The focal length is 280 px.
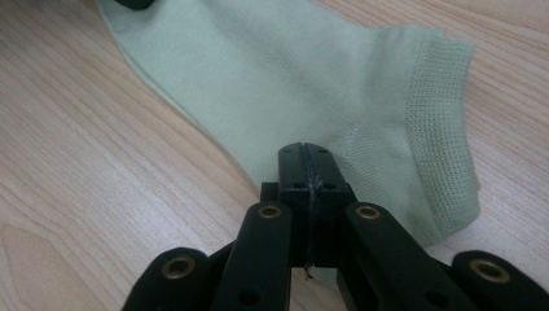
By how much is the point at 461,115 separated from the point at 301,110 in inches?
2.46

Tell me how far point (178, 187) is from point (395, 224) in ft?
0.29

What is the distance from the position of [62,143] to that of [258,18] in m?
0.11

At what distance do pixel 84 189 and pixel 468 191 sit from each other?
156 mm

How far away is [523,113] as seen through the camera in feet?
0.37

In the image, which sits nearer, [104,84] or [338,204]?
[338,204]

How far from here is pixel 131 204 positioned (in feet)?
0.40

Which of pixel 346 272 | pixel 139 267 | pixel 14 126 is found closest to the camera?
pixel 346 272

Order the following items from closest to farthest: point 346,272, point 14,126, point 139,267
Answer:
point 346,272 → point 139,267 → point 14,126

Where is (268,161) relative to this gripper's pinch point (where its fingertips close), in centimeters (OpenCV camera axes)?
(-1.1, -0.4, 0.6)

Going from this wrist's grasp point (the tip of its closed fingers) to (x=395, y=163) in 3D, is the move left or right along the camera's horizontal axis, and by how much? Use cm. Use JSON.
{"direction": "right", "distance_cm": 3.1}

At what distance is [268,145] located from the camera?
4.72 inches

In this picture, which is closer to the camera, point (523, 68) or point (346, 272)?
point (346, 272)

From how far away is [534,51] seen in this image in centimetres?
11.9

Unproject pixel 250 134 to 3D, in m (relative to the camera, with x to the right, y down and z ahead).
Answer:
(-0.010, -0.009, 0.122)

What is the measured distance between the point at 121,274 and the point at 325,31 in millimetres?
136

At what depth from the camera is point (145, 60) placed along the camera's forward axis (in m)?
0.14

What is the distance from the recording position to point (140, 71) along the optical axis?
0.14 meters

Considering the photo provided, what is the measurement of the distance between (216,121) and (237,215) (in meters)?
0.04

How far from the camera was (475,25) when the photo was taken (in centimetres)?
12.5

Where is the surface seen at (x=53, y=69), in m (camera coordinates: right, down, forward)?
(-0.112, -0.044, 0.142)

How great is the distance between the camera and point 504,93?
0.380ft

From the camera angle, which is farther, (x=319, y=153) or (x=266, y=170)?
(x=266, y=170)

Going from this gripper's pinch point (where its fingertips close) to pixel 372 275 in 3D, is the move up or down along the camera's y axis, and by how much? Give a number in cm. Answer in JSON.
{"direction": "down", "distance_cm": 1.8}

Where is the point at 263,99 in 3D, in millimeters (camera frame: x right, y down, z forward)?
(-5, -25, 126)

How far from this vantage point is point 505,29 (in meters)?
0.12

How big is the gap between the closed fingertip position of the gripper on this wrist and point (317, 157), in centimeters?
2.4
